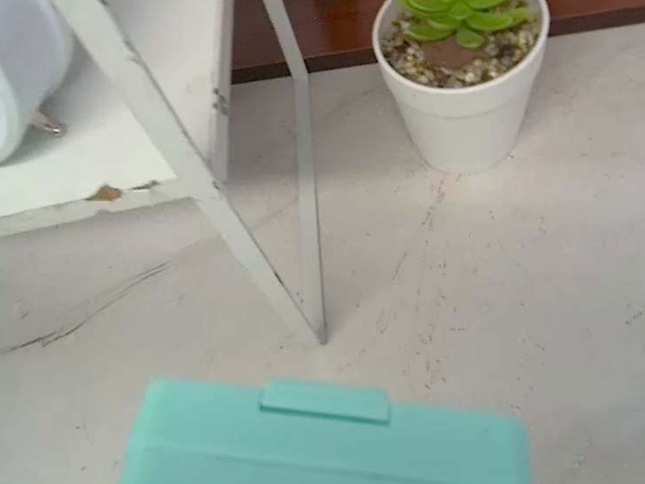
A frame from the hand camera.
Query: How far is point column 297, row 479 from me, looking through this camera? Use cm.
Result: Approximately 7.9 cm.
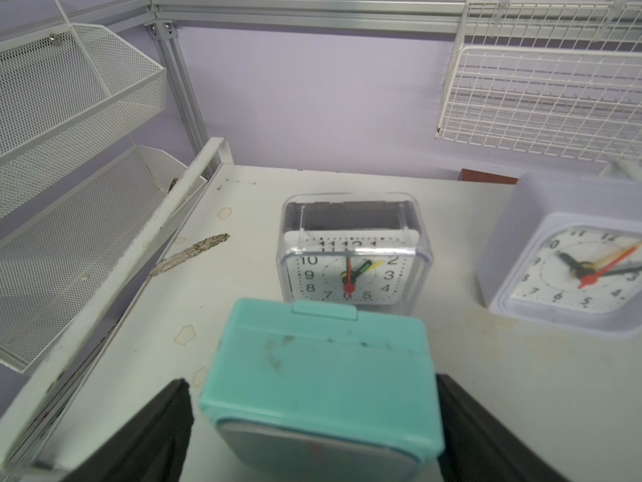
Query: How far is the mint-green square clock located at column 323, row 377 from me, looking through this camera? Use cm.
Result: Approximately 6.9 cm.
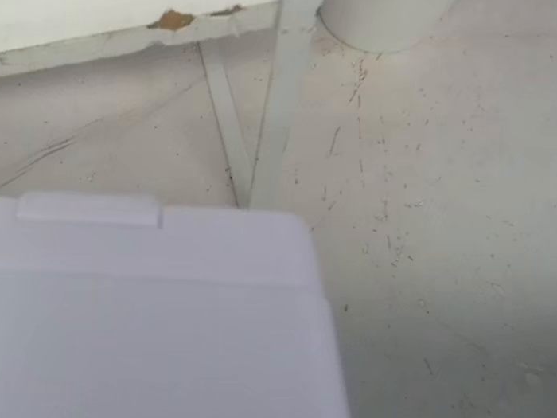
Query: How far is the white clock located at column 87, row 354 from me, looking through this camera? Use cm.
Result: Approximately 5.9 cm.
